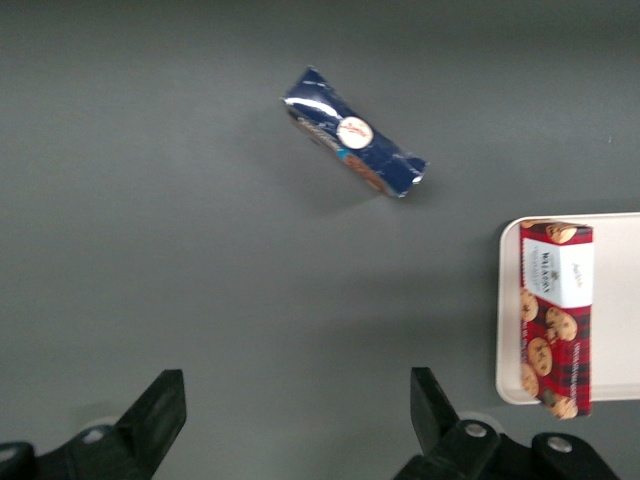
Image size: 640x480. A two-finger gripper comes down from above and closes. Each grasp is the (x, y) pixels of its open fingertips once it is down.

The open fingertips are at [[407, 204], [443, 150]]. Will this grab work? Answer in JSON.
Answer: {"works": false, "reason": "slips"}

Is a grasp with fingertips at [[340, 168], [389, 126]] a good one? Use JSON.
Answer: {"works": true}

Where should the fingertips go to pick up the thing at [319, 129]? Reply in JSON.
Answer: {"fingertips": [[335, 160], [370, 117]]}

